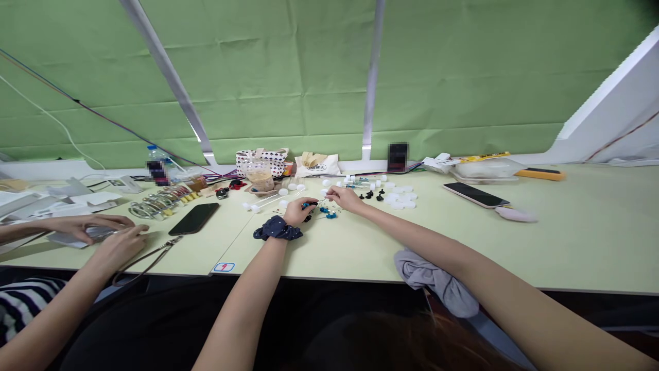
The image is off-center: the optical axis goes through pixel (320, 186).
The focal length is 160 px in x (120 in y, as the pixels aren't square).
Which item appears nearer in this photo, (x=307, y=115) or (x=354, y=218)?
(x=354, y=218)

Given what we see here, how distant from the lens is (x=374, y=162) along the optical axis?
0.745 m

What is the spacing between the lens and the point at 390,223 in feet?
1.175

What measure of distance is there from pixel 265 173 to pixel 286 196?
0.437ft

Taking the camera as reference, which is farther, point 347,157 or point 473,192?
point 347,157

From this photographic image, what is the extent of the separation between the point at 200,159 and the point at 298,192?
0.586 metres

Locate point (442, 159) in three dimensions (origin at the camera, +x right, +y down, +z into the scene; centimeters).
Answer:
(49.0, -14.3, 65.8)

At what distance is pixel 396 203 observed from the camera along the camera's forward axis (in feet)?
1.656

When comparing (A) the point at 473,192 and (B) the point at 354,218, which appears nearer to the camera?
(B) the point at 354,218

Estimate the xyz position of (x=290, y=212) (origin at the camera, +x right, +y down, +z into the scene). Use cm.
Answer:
(-7.6, 8.6, 41.4)

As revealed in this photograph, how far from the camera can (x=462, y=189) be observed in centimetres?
55.4

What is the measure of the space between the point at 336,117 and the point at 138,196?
3.290 ft

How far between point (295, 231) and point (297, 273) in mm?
103

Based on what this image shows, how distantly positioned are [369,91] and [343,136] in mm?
222

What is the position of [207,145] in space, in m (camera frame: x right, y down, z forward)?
(-0.573, -0.272, 0.832)

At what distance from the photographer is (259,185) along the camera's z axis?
572 millimetres

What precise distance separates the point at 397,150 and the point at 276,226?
646mm

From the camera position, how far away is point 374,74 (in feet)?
1.891

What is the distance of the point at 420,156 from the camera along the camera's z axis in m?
0.701

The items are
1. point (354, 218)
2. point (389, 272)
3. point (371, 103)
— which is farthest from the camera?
point (371, 103)

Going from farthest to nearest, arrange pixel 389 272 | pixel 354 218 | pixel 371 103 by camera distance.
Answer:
1. pixel 371 103
2. pixel 354 218
3. pixel 389 272

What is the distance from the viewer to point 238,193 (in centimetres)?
65.8

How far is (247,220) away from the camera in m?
0.495
